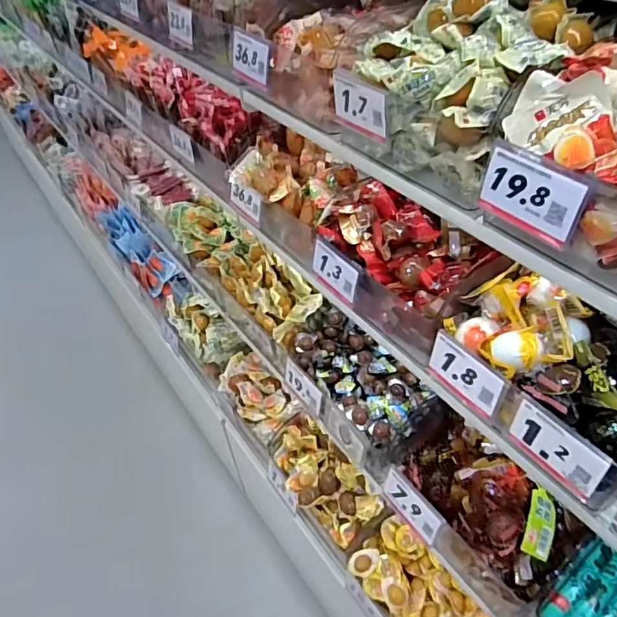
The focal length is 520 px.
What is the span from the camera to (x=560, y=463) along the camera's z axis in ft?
1.70

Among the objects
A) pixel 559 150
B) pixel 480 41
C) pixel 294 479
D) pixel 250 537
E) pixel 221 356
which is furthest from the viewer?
pixel 250 537

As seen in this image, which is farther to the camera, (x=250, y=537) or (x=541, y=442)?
(x=250, y=537)

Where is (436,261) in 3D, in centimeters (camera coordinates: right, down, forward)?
(16.5, -6.1, 65.6)

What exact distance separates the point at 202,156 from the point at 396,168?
20.44 inches

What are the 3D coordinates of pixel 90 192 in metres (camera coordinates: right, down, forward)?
(-0.680, -0.366, 1.628)

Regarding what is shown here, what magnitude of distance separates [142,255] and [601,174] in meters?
1.28

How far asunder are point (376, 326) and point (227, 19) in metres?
0.53

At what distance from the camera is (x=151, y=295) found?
4.654 ft

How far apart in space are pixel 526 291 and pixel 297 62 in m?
0.43

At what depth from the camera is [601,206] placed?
1.385 feet

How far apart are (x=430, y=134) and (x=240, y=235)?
630 mm

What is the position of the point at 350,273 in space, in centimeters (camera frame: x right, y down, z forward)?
(5.8, -5.0, 71.1)

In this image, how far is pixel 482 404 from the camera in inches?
22.78

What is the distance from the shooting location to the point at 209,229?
1108 mm

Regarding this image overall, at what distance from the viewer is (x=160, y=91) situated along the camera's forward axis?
1041 millimetres

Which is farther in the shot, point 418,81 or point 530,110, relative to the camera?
point 418,81

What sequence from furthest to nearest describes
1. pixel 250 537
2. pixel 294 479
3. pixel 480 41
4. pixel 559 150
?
pixel 250 537 → pixel 294 479 → pixel 480 41 → pixel 559 150

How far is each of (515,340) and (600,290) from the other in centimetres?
11.1

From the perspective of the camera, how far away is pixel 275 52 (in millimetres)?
721

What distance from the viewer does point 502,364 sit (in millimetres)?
551

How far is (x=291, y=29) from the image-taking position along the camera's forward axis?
2.282 ft

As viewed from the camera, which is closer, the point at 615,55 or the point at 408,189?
the point at 615,55
